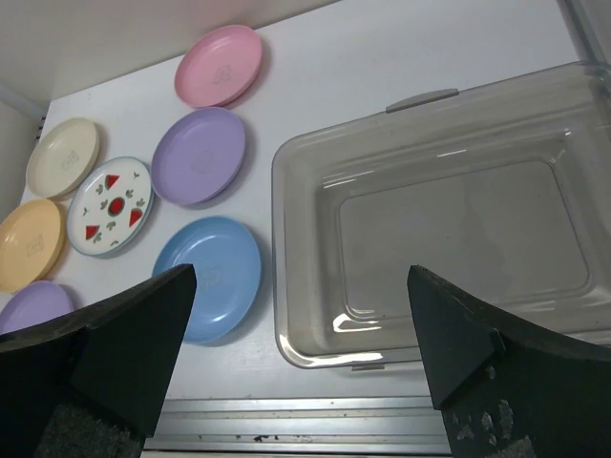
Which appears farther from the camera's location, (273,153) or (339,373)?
(273,153)

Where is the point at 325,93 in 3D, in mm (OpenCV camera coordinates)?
(19, -229, 646)

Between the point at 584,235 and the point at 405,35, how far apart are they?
1.377 ft

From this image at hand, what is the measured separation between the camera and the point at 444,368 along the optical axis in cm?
10.8

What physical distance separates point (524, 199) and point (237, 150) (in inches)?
18.13

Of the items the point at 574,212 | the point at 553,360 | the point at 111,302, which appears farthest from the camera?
the point at 574,212

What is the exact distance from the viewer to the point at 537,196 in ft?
1.546

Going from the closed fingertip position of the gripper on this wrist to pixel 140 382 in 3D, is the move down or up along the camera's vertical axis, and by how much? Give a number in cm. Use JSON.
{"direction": "down", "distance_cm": 2.5}

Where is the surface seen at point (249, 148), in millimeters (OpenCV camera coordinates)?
(-113, -137, 659)

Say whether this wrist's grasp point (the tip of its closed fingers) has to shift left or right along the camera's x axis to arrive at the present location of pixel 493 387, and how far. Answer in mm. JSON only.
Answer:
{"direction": "right", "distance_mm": 44}

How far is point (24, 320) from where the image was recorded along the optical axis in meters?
0.694

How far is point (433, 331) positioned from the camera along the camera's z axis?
4.61 inches

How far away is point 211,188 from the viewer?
25.87 inches

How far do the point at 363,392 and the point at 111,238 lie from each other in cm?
53.2

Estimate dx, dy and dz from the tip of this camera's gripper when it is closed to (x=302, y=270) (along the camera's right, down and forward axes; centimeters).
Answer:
(-1.0, 4.0, 35.0)

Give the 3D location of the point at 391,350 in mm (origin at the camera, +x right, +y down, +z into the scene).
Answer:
(82, 131, 395)

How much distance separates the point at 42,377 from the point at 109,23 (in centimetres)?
89.3

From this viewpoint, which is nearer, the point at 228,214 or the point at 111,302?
the point at 111,302

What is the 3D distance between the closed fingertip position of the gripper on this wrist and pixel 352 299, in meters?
0.371

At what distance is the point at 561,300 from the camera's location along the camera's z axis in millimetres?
425

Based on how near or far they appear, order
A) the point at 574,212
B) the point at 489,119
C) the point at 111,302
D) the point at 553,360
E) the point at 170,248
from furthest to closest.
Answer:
the point at 170,248, the point at 489,119, the point at 574,212, the point at 111,302, the point at 553,360

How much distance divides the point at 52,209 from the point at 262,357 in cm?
56.5

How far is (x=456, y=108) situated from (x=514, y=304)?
249 mm

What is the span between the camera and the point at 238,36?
2.503 ft

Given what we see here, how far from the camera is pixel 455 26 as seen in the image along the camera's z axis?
603 mm

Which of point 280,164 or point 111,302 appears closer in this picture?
point 111,302

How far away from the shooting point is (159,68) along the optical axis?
2.732 feet
